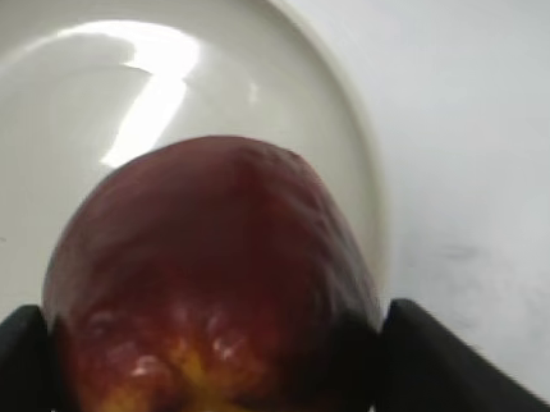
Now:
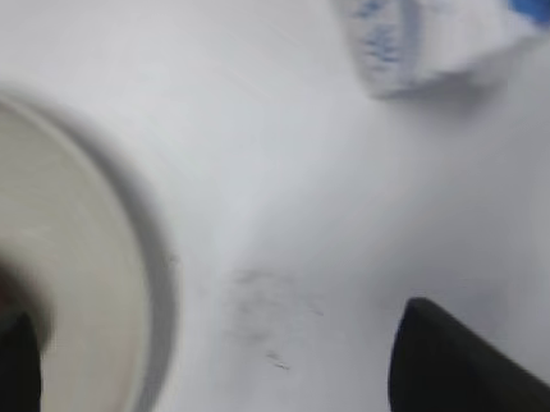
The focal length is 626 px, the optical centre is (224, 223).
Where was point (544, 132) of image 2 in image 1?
out of view
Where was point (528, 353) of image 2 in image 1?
out of view
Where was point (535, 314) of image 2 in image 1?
out of view
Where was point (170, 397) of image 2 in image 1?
hidden
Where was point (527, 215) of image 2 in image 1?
out of view
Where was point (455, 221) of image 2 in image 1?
out of view
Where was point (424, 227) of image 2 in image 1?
out of view
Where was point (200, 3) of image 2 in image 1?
out of view
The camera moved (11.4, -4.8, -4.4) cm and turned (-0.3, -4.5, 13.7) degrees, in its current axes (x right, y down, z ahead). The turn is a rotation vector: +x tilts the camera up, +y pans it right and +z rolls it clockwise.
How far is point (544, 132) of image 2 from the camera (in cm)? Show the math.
Same point in image 1: out of view, so can't triangulate
Depth by eye ~ 24.0 cm
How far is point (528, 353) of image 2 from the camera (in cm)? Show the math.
Same point in image 1: out of view, so can't triangulate
Depth by eye ~ 25.9 cm
